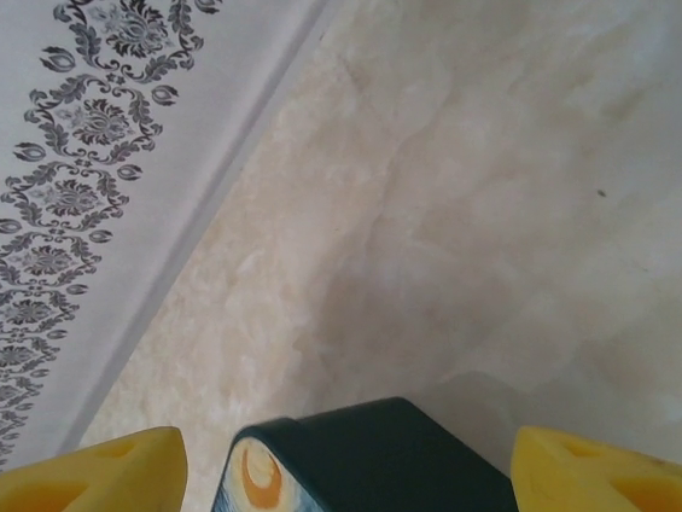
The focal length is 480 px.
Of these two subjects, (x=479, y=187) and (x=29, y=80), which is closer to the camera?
(x=479, y=187)

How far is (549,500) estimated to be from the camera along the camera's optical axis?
0.249 feet

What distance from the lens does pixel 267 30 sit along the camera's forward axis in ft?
0.87

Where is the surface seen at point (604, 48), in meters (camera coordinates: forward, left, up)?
(0.155, -0.086, 0.068)

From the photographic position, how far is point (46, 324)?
0.37 m

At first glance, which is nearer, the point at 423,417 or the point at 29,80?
the point at 423,417

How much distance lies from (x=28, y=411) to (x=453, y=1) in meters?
0.50

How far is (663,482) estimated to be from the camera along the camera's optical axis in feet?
0.23

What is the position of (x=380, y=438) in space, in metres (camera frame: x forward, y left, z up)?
(0.160, -0.014, -0.063)

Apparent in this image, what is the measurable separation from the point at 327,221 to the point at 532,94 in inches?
4.34

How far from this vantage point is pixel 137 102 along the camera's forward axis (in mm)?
272

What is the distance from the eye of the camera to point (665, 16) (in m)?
0.14

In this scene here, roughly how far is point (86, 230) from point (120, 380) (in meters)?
0.15

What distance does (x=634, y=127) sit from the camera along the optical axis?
14.7 cm

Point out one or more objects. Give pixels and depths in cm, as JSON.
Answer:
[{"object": "box", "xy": [377, 470], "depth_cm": 14.2}]

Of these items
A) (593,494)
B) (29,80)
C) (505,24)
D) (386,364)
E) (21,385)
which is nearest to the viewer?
(593,494)

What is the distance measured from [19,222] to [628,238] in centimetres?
32.6

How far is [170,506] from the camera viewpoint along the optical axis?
87 mm
